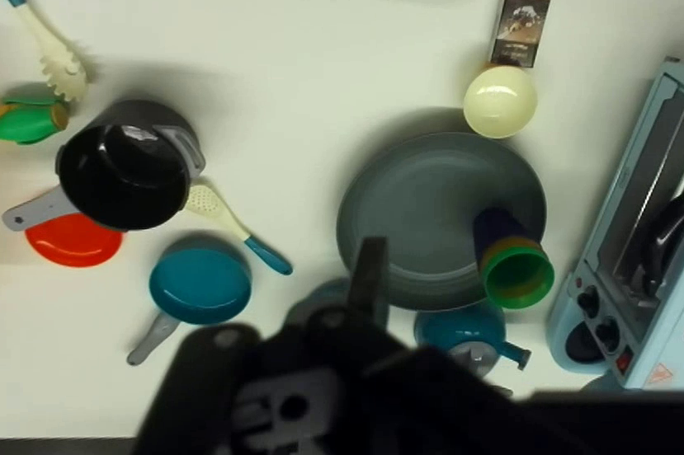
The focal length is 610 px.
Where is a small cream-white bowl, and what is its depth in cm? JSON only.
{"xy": [500, 102], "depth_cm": 65.7}
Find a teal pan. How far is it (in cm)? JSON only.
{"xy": [200, 283], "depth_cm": 72.3}
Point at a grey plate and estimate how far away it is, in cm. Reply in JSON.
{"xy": [421, 211], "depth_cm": 73.0}
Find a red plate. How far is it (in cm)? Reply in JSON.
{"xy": [74, 241], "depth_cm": 67.5}
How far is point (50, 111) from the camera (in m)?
0.585
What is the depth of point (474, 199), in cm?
73.2
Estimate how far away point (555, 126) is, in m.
0.708
